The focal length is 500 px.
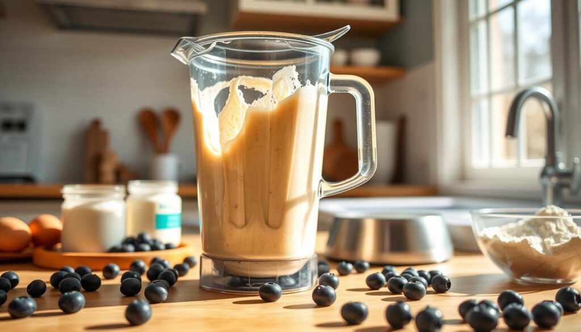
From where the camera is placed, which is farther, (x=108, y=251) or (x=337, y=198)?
(x=337, y=198)

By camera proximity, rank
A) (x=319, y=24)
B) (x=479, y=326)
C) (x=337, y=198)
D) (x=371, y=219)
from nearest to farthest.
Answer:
(x=479, y=326), (x=371, y=219), (x=337, y=198), (x=319, y=24)

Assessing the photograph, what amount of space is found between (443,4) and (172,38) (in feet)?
4.91

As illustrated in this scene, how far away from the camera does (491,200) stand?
6.40 ft

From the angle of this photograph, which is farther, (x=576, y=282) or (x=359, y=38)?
(x=359, y=38)

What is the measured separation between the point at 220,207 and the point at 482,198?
64.7 inches

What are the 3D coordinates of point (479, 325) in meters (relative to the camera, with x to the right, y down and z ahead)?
(0.16, 0.13, 0.42)

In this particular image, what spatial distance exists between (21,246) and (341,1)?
83.3 inches

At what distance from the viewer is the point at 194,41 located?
62 centimetres

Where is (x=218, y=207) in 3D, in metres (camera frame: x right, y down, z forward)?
(-0.09, 0.05, 0.61)

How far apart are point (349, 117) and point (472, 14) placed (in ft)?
3.27

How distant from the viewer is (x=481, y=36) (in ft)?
7.43

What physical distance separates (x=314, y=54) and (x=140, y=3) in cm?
190

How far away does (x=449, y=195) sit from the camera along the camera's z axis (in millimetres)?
2297

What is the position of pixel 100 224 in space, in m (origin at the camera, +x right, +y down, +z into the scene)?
(-0.31, 0.10, 0.83)

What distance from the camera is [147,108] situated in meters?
2.85

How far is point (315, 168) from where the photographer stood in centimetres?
63

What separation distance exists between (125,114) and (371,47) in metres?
1.54

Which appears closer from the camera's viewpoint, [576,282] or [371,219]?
[576,282]

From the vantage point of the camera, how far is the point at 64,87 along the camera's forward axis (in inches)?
109

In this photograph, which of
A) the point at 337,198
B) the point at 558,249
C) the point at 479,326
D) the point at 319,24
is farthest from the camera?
the point at 319,24

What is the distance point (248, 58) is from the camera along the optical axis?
62cm

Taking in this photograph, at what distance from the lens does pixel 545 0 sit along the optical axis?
1776mm
